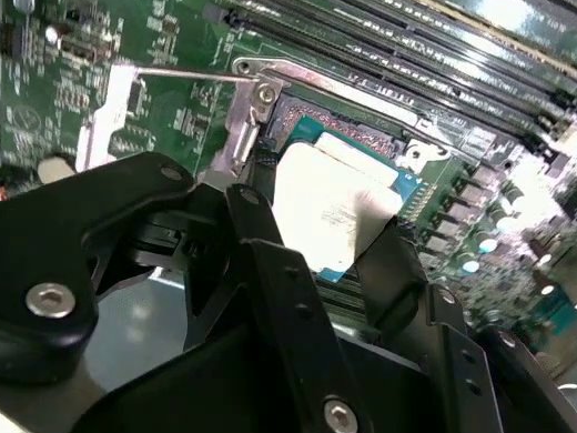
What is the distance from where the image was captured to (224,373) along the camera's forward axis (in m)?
0.067

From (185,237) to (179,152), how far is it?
0.111 metres

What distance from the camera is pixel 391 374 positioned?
8.3cm

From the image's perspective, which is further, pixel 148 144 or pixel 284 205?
pixel 148 144

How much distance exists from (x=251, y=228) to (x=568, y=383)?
21.9cm

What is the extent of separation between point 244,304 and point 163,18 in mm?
136

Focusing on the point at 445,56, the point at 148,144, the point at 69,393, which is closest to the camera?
the point at 69,393

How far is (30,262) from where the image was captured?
65mm

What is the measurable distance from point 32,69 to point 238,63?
88mm

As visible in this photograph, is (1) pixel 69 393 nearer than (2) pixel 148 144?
Yes

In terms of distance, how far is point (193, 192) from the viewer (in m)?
0.109

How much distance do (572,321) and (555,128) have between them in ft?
0.385

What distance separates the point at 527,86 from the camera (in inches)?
7.03

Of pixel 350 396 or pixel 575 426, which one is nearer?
pixel 350 396

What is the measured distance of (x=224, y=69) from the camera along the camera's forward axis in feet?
0.605

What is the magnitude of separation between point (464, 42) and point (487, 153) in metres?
0.052

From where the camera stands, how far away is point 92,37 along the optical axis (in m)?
0.178

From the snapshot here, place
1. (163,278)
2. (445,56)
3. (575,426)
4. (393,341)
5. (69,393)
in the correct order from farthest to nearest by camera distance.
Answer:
(163,278), (445,56), (393,341), (575,426), (69,393)

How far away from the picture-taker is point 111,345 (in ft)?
0.646

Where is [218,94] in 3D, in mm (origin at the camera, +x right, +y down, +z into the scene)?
(-30, -52, 191)

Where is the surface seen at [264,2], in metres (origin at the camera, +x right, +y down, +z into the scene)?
(-0.009, -0.080, 0.167)

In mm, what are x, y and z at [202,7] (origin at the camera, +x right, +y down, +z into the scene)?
(-33, -80, 172)

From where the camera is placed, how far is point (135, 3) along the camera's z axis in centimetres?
17.3
